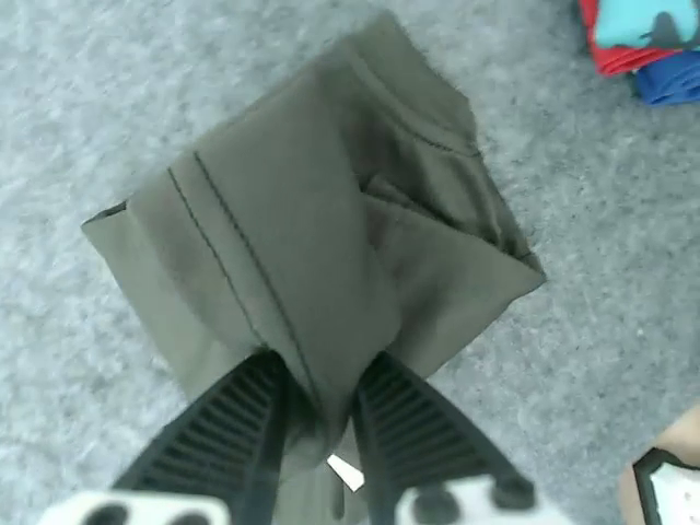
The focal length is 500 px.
Input: For this image, determine the depth of the spot at column 468, row 39. Roughly is fine. Write numbers in words.
Output: Eighteen centimetres
Input: Can you tell how far the spot at column 312, row 62 is from the camera? Roughly is fine. Write numbers in words.
Output: Eighteen centimetres
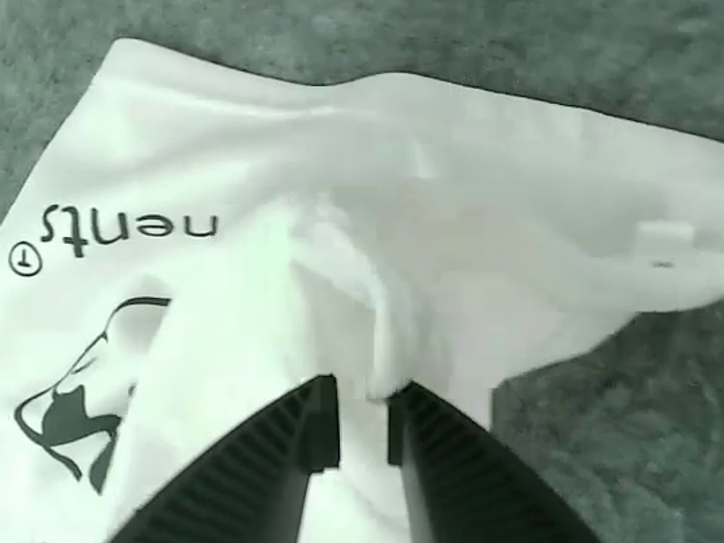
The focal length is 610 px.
Input: For this image, determine the depth of the spot at column 712, row 50. Roughly is fine. Write numbers in words.
Output: Sixteen centimetres
Input: Can you tell how far the spot at column 550, row 295 is from the camera? Roughly is fine. Write numbers in words.
Output: Sixteen centimetres
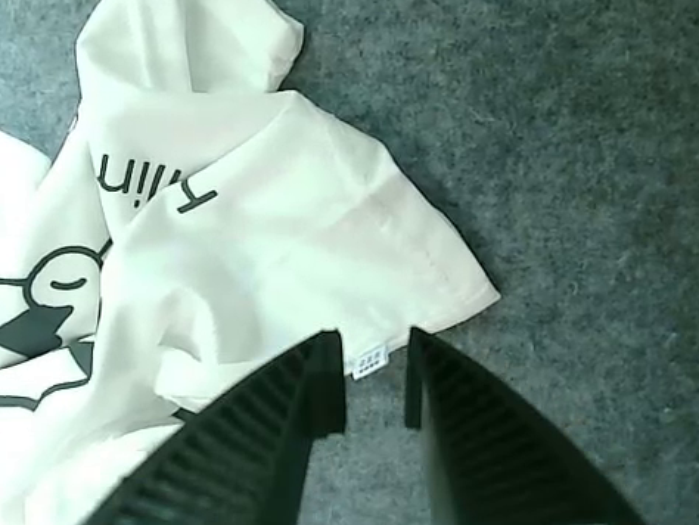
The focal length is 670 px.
Input: For this image, determine the depth of the crumpled white shirt seen at column 177, row 269. Roughly is fine. Write numbers in words.
Output: Twenty centimetres
Input: Can you tell how far the spot at column 687, row 466 is from the camera? Roughly is fine. Write numbers in words.
Output: Twenty-four centimetres
